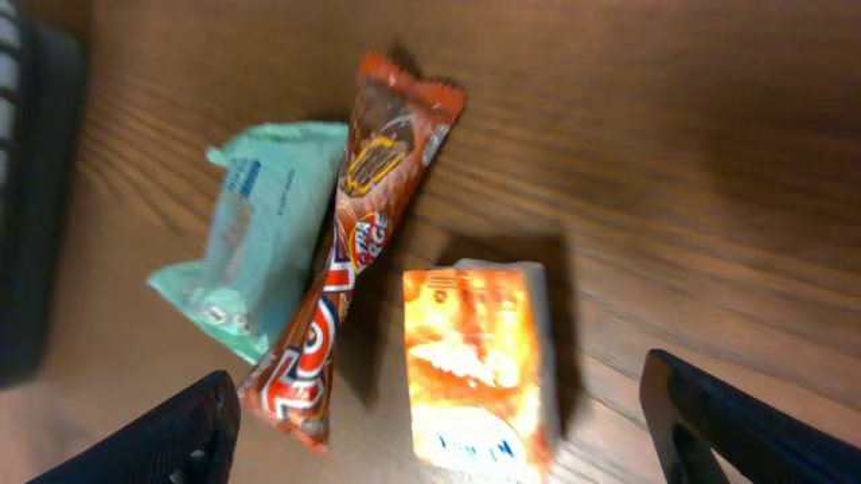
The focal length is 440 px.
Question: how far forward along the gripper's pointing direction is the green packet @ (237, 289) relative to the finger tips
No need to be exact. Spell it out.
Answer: Ten centimetres

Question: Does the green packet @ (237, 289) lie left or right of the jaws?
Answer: Left

